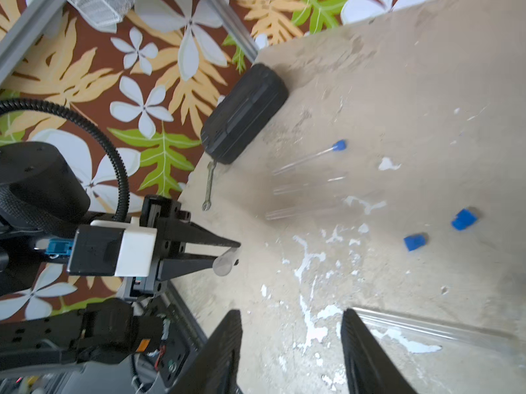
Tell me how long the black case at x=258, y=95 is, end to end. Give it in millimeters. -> 236 mm
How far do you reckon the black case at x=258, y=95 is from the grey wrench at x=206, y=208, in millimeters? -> 291 mm
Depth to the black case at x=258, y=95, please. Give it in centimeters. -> 50.7 cm
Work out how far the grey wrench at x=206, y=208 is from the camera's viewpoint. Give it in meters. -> 0.567 m
